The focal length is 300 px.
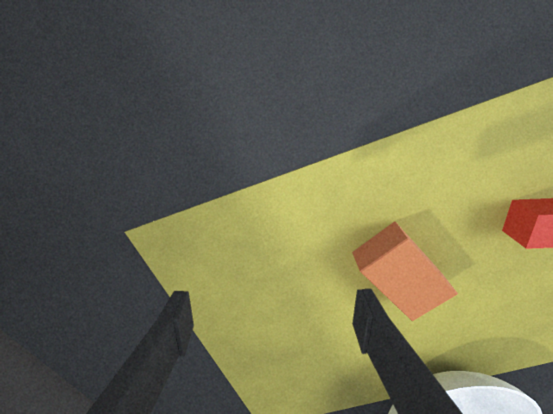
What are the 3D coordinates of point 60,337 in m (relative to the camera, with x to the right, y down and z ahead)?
(-0.229, 0.138, 0.319)

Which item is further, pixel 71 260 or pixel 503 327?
pixel 503 327

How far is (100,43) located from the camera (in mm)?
200

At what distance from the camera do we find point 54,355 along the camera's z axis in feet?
1.09

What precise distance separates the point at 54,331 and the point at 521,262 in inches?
18.29

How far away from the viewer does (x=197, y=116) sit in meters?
0.22

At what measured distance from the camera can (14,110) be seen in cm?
21.9

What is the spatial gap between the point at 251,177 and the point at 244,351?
201 mm

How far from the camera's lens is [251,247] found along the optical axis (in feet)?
0.88

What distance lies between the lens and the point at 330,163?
9.26 inches

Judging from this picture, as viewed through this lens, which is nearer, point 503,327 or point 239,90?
point 239,90

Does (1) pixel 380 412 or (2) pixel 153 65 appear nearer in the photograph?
(2) pixel 153 65

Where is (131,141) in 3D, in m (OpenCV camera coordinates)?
(-0.109, -0.050, 0.228)

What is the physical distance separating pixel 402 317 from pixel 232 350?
0.594ft

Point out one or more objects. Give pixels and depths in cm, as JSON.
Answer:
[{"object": "bowl", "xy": [484, 397], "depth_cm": 35.2}, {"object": "block", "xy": [403, 272], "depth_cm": 24.5}]

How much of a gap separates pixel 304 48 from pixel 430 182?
142 mm

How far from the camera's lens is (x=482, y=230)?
26.2 cm

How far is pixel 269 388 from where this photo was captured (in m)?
0.35
